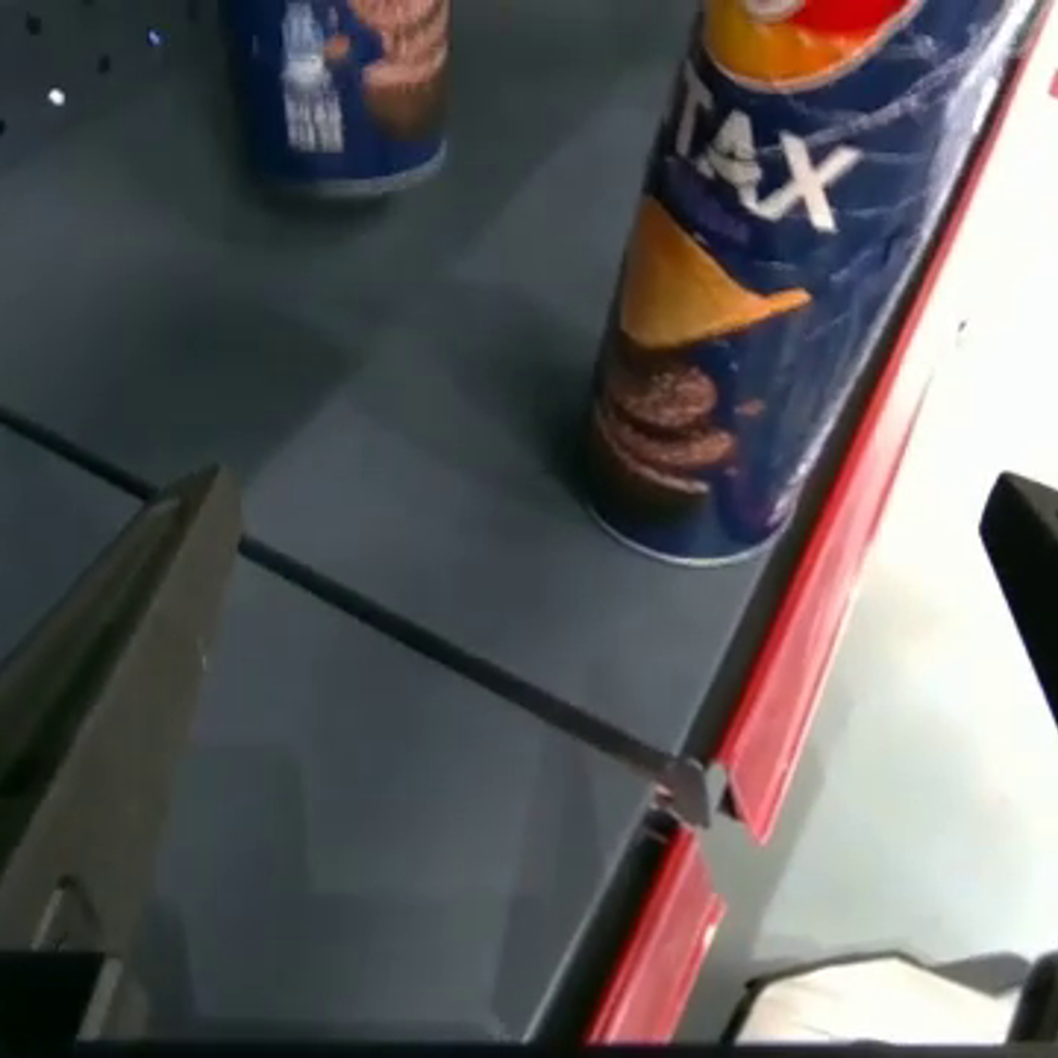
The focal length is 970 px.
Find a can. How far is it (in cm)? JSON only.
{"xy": [830, 89], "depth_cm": 15.4}
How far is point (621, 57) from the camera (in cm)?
41.4
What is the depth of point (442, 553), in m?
0.255
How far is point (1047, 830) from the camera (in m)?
1.157
